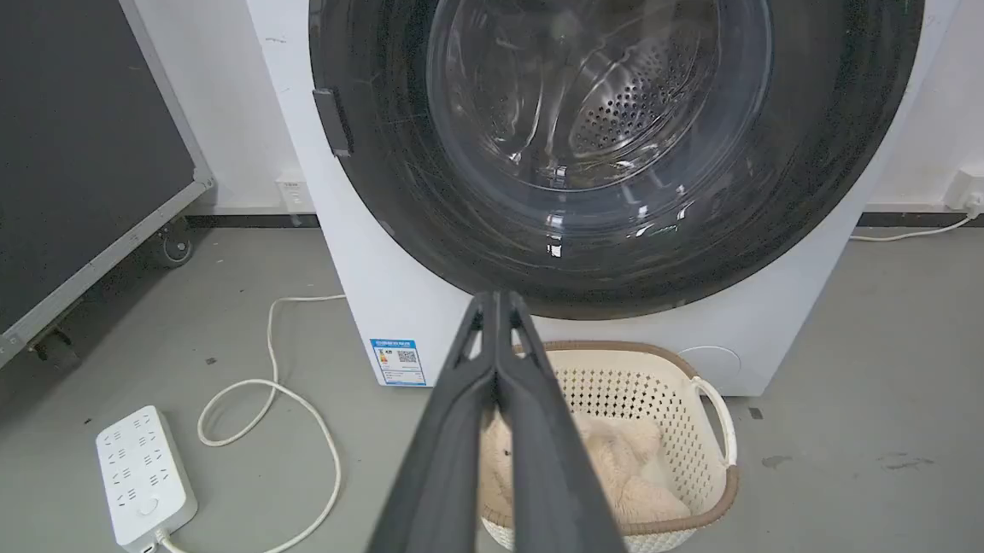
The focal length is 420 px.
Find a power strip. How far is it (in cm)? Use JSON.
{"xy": [149, 493], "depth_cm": 56.0}
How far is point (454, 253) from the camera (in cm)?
45.7
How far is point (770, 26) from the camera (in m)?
0.34
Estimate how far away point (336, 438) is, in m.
0.64
